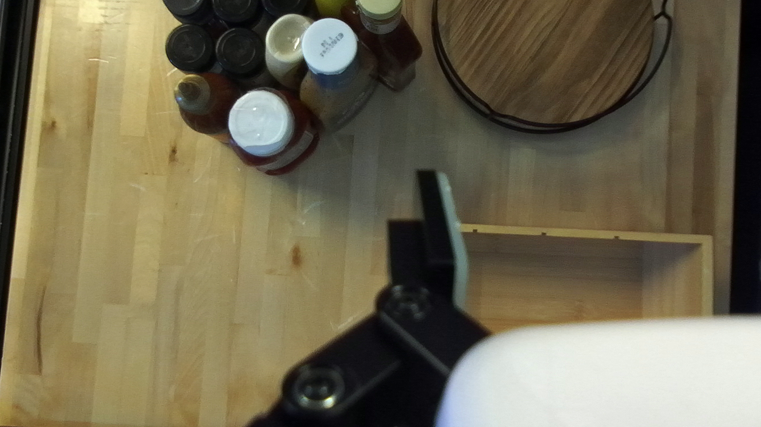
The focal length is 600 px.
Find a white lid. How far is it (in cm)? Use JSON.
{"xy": [260, 117], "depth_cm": 49.4}
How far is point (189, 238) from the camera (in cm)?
63.9
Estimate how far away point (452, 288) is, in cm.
12.2
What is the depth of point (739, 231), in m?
0.85
